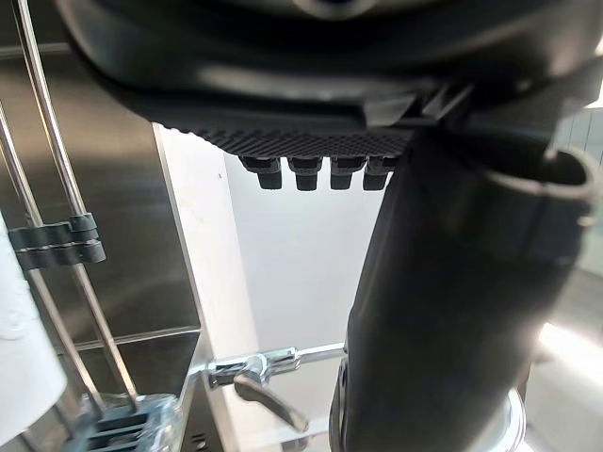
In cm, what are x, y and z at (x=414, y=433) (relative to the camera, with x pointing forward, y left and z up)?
(5.7, -2.0, -4.0)

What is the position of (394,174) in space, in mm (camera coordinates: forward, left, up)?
(61, -17, 14)

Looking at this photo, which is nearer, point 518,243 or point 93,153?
point 518,243

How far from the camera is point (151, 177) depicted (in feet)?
1.139

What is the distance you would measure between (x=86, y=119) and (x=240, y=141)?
13.76 inches

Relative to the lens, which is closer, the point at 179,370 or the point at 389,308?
the point at 389,308

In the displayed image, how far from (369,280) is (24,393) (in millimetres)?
179

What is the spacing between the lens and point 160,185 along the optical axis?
354 mm

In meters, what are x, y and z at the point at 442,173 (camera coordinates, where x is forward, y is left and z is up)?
(0.050, -0.023, 0.012)

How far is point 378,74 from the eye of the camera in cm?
4.3

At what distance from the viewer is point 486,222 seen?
4.8 centimetres

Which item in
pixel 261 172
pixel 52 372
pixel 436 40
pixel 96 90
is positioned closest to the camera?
pixel 436 40

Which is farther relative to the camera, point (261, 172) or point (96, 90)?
point (96, 90)

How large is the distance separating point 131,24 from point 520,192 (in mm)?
64

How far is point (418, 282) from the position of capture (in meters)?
0.056

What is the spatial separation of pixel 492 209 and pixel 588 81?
0.072 ft

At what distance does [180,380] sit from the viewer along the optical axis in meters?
0.349

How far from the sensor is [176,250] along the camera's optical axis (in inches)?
14.99

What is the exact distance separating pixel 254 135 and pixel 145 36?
2.6cm

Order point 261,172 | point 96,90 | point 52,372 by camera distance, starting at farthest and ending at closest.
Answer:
point 96,90
point 52,372
point 261,172

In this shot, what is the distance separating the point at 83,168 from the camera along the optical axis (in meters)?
0.316

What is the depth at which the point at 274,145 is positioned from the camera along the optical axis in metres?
0.071
